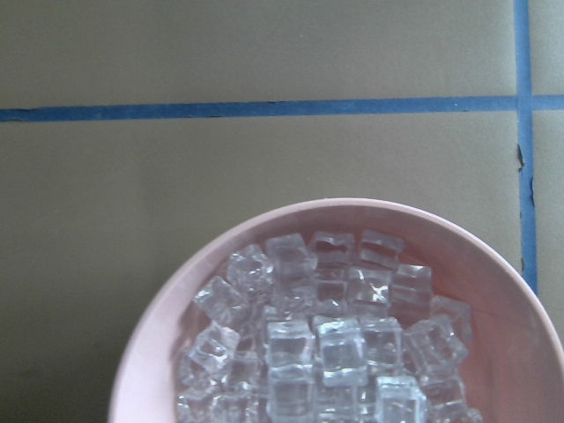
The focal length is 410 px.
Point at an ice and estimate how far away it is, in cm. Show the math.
Position in the image: (218, 299)
Edge pixels: (204, 285), (242, 323)
Span in the image = √((242 − 204)² + (323 − 285)²) = 54 px
True span ≈ 2.9 cm
Distance = focal length × true span ÷ span in the image = 410 × 2.9 ÷ 54 = 22.0 cm
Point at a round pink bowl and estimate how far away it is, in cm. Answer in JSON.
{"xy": [514, 366], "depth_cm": 20.7}
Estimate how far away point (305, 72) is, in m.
0.280
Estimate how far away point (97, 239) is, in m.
0.276
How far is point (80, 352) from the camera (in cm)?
27.3
